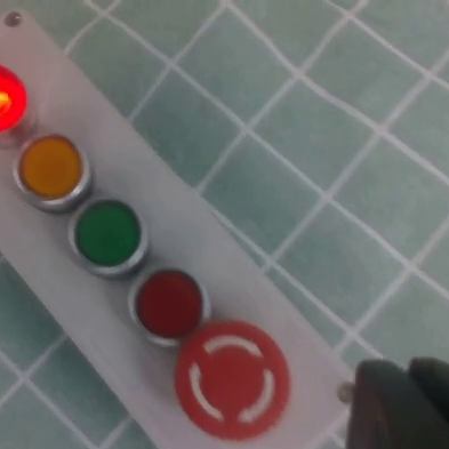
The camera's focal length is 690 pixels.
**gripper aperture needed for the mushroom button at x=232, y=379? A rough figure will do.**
About 0.04 m, judging by the image.

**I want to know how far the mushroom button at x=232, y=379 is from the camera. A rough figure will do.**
Looks like 0.23 m.

